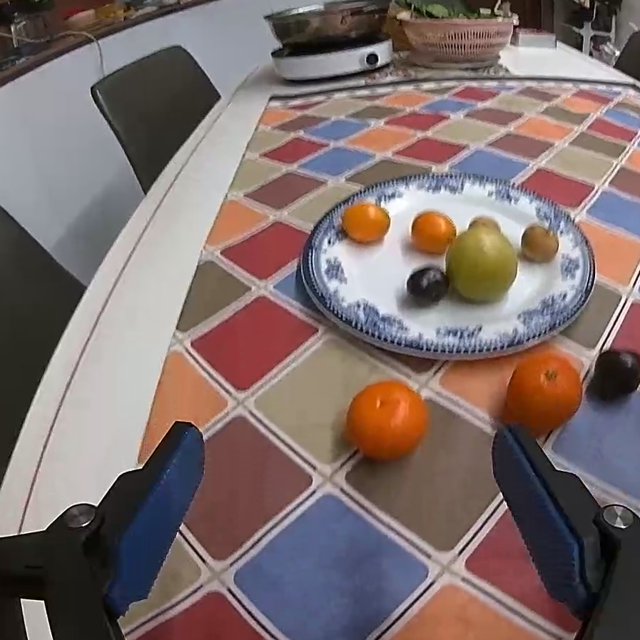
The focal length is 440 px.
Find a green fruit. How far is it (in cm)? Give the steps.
Location: (481, 267)
Endpoints: (455, 239), (507, 290)
Apparent size = √((507 − 455)² + (290 − 239)²) = 73 px
True size ≈ 4.7 cm
Distance from the camera = focal length × true size / apparent size = 440 × 4.7 / 73 = 28.3 cm
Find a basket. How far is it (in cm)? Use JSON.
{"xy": [461, 41], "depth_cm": 68.2}
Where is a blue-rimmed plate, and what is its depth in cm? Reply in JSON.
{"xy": [354, 282], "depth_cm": 30.8}
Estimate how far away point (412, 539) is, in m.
0.184
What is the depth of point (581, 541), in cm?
6.5
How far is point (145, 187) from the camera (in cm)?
75.2
